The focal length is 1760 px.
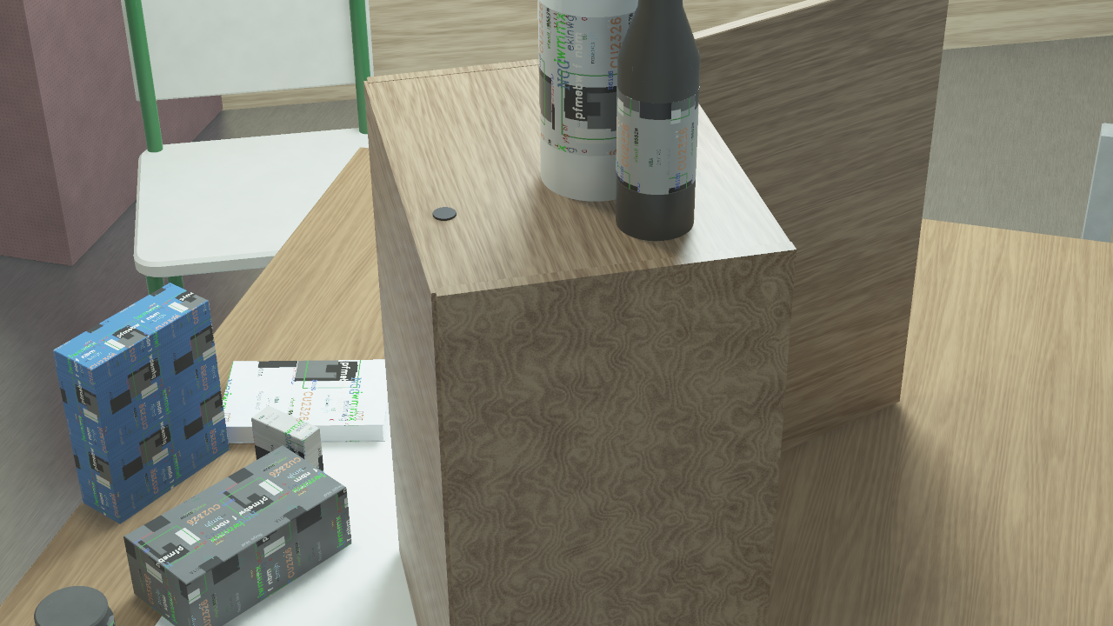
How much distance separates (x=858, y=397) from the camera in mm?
2020

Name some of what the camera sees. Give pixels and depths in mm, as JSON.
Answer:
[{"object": "coin", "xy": [444, 214], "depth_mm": 1359}, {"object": "book", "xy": [310, 397], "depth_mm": 2047}]

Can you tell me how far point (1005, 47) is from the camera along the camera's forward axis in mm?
4573

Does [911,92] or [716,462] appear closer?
[716,462]

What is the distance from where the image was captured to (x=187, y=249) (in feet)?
9.44

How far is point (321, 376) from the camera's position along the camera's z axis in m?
2.08

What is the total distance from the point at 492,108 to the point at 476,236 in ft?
0.70

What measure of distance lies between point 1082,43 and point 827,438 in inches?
114.57

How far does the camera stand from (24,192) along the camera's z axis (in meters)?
3.63

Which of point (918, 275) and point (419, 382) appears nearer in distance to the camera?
point (419, 382)

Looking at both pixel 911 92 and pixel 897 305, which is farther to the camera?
pixel 897 305

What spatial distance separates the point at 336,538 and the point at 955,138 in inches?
105.00

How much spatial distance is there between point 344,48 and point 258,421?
1.36 meters

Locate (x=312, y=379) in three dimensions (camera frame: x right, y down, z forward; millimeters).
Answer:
(-287, 78, 2078)

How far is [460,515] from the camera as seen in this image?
1.38 meters

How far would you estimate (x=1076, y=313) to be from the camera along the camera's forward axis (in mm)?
2227

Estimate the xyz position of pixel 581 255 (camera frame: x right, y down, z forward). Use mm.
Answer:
(18, -43, 1311)

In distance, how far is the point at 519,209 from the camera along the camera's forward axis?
1.37 meters
